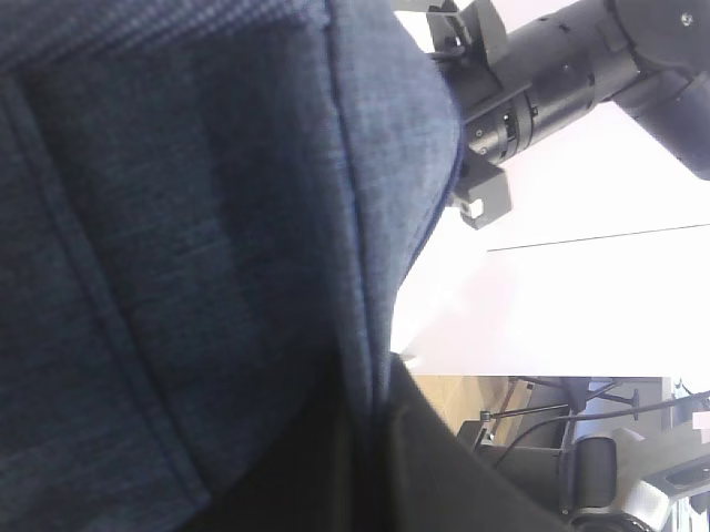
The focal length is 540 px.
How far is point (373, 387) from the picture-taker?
97mm

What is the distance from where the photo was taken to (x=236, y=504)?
0.066 m

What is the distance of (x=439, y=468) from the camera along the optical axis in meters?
0.075

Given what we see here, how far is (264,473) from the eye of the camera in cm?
7.3

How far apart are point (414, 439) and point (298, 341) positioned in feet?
0.107

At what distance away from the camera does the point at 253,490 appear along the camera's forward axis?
69mm

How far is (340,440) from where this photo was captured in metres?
0.082

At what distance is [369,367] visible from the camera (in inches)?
3.85

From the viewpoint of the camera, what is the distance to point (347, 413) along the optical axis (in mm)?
90

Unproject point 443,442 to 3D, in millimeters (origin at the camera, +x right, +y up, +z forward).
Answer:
(13, -29, 82)

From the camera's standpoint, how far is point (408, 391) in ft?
0.318

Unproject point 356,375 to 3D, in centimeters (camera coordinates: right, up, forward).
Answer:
(0.0, -2.4, 10.2)

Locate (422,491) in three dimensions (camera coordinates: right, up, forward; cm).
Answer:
(0.8, -3.1, 6.9)
